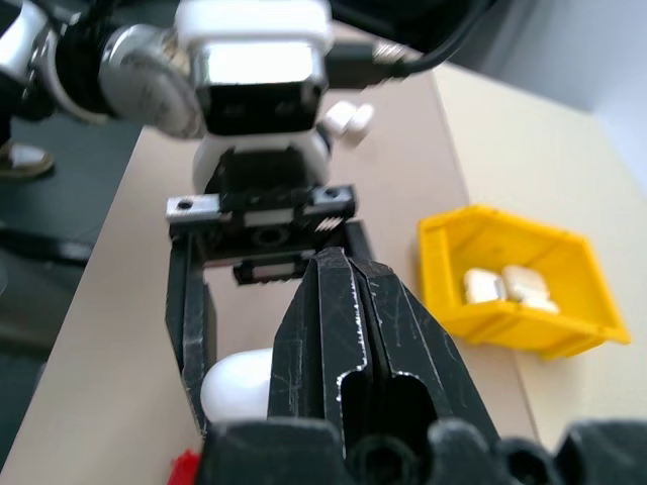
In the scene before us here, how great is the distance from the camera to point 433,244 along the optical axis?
376 mm

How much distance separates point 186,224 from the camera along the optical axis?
0.147 metres

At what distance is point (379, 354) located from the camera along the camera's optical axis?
0.201 ft

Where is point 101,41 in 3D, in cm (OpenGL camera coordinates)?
(-13.4, 12.3, -24.3)

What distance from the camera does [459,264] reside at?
0.418m

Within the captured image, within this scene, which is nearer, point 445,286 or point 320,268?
point 320,268

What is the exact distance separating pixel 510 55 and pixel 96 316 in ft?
3.768

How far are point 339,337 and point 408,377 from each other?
0.012 metres

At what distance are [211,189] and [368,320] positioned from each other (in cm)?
12.3

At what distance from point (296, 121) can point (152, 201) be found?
0.849 feet

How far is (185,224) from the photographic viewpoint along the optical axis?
0.147 meters

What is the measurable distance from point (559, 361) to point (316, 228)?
344mm

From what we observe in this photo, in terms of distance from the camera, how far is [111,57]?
0.742ft

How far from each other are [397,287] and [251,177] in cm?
9.5

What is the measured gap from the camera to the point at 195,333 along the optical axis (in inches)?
5.12

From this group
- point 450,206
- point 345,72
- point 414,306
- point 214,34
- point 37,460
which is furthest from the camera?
point 450,206

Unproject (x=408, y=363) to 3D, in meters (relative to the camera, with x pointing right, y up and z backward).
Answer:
(0.014, -0.018, -0.060)

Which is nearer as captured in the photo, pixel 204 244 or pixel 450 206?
pixel 204 244

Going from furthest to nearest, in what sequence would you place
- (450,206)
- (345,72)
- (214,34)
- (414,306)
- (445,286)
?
(450,206), (445,286), (345,72), (214,34), (414,306)

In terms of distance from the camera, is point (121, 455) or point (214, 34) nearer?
point (214, 34)

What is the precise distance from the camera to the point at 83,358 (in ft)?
0.877

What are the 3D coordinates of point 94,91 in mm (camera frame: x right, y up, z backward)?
(-147, 99, -258)

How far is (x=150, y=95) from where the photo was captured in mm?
231
